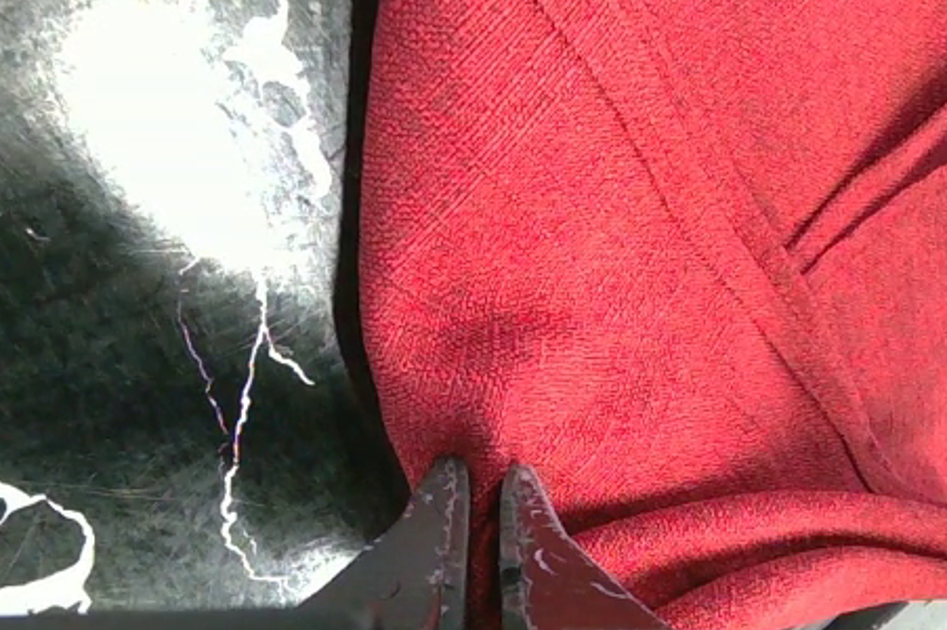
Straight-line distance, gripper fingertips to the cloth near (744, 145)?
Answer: About 8.2 centimetres.
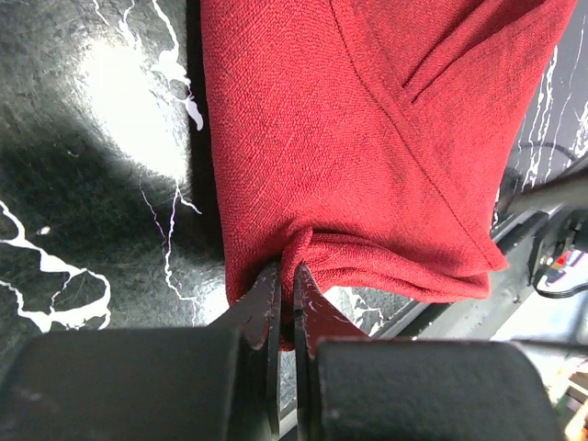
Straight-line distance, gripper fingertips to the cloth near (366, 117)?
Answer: About 7.8 centimetres.
